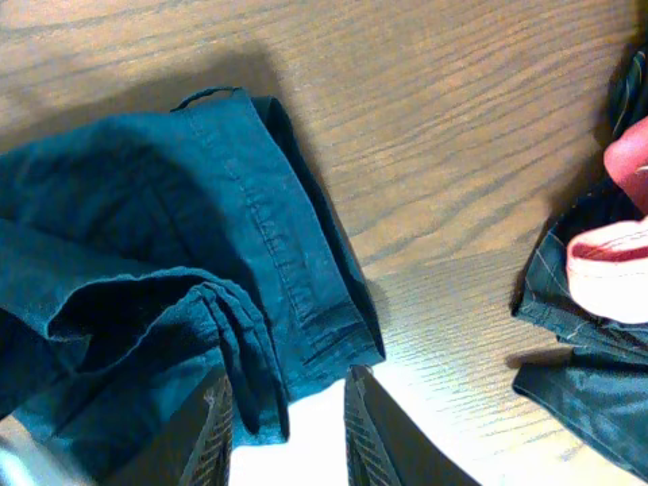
the spot at (493, 423) depth ... 352mm
sensor-to-spot at (96, 193) distance ... 279mm
closer to camera (the spot at (456, 227) vs the spot at (116, 431)) ... the spot at (116, 431)
the spot at (68, 459) depth from viewpoint ... 282mm
